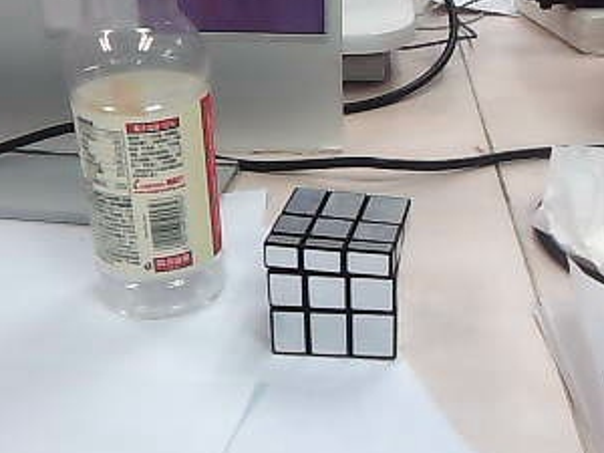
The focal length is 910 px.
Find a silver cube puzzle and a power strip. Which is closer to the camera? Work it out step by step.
Silver cube puzzle: pixel (333, 246), depth ≈ 39.5 cm
Power strip: pixel (588, 29), depth ≈ 80.8 cm
Compare the depths: 39.5 < 80.8
Answer: silver cube puzzle
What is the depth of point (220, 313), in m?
0.45
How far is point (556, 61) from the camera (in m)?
0.80
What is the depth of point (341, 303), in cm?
40.6
